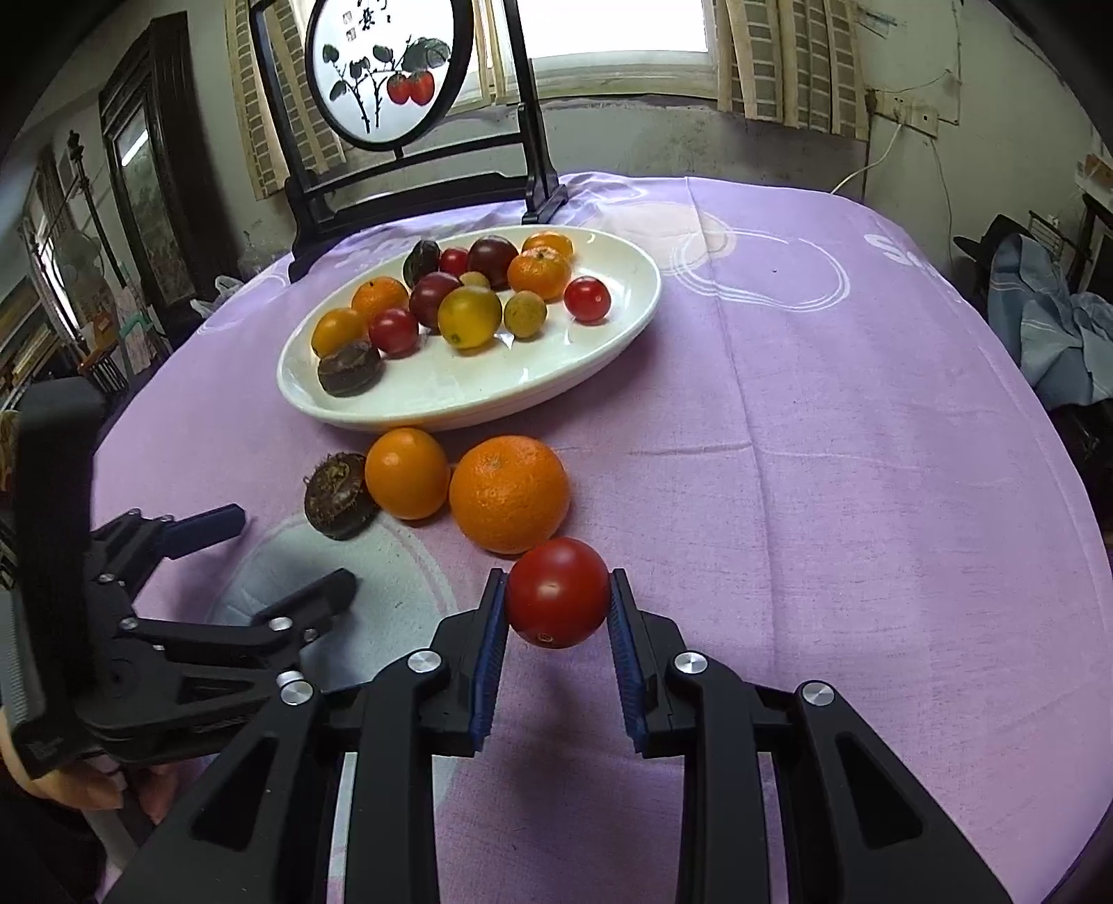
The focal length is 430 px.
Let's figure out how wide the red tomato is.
2.8 cm.
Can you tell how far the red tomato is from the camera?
10.7 cm.
